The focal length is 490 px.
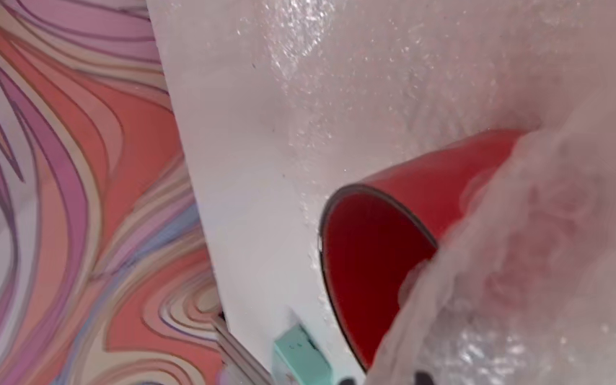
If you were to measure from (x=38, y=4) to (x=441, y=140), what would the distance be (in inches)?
22.41

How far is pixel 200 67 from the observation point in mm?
539

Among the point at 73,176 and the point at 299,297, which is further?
the point at 73,176

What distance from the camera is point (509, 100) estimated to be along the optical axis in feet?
0.679

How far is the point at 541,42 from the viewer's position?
0.599 feet

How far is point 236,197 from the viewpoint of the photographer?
0.564 meters

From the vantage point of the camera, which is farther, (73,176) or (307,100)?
(73,176)

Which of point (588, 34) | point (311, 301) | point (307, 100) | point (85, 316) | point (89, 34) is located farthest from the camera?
point (85, 316)

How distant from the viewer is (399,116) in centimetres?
27.9

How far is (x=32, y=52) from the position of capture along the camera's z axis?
636 mm

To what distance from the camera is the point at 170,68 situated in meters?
0.632

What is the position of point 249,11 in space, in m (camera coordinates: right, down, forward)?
(-0.047, -0.142, 0.404)

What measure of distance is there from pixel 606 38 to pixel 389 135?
0.148 meters

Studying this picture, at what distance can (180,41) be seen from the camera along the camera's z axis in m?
0.569

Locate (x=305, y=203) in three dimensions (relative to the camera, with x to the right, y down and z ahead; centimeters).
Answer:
(0.1, 0.7, 42.3)

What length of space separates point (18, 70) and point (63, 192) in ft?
0.490

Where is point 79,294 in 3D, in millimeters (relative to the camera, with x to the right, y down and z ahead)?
(-292, 119, 732)

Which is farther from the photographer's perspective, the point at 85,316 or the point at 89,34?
the point at 85,316

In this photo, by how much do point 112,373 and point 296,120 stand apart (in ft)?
1.807

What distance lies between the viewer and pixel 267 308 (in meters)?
0.586

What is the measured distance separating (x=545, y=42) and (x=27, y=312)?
71.3 cm

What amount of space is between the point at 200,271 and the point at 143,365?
5.65 inches

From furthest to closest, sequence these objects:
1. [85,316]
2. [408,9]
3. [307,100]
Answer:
1. [85,316]
2. [307,100]
3. [408,9]
